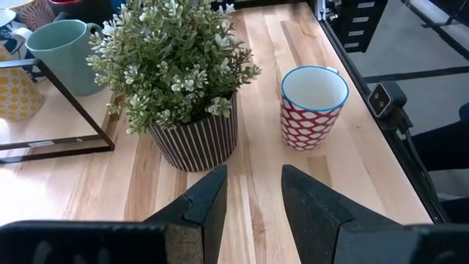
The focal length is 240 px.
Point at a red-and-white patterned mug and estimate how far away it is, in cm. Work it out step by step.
Location: (315, 88)
Edges: (314, 66), (314, 147)
Size in pixels = 147 - 66 = 81 px
Actual size ≈ 11.8 cm
Depth = focal length * actual size / size in pixels = 240 * 11.8 / 81 = 35.0 cm
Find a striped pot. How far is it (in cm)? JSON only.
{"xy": [198, 145], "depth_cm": 30.6}
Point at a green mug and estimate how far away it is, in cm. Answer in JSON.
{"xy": [46, 43], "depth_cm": 37.7}
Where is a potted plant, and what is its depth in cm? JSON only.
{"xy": [170, 59], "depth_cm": 23.1}
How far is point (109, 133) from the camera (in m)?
0.42
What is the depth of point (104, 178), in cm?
36.6
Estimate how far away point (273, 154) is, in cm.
37.4
